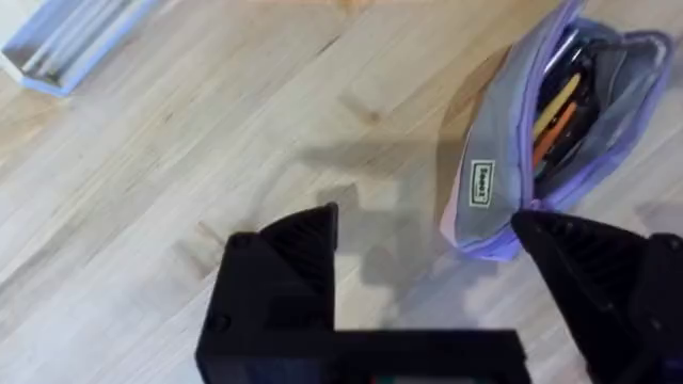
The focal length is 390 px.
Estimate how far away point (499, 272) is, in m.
0.369
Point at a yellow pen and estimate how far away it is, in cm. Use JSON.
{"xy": [560, 99], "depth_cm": 32.4}
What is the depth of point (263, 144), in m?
0.386
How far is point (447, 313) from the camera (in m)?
0.372
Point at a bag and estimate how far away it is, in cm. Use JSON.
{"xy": [496, 190], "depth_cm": 30.7}
